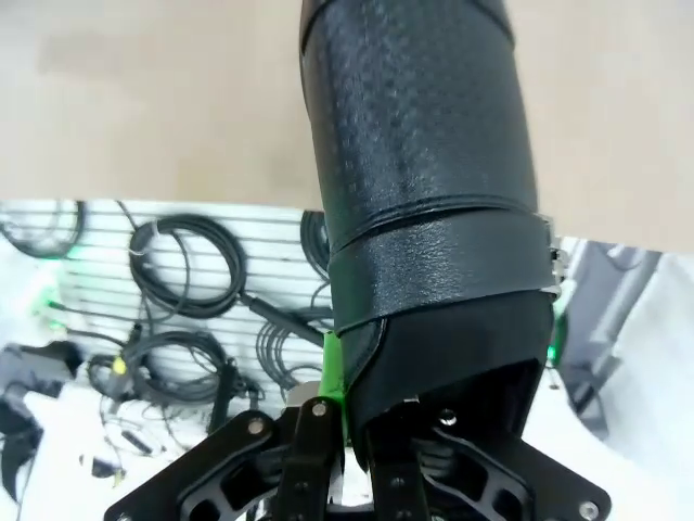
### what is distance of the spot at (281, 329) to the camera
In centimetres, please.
About 60.3 cm.

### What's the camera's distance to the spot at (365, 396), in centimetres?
About 9.7 cm.

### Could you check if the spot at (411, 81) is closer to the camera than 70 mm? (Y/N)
N.

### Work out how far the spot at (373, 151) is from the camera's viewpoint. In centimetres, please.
About 9.8 cm.

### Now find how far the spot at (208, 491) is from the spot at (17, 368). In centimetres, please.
About 94.1 cm.

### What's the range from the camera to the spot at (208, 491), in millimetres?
About 80 mm.

